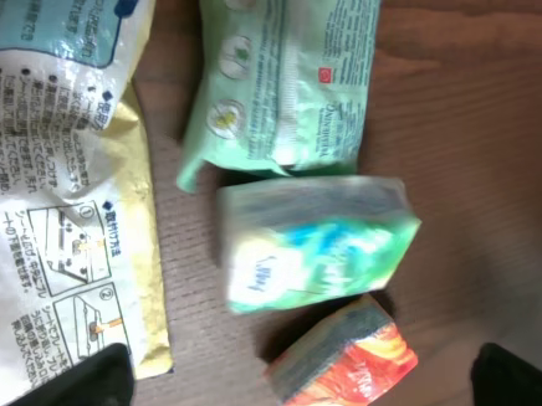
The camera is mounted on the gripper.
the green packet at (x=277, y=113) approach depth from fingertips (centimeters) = 6
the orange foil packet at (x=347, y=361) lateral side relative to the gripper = right
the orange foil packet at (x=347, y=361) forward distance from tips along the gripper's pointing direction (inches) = 3
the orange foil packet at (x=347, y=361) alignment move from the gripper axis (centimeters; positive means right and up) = [2, -7]
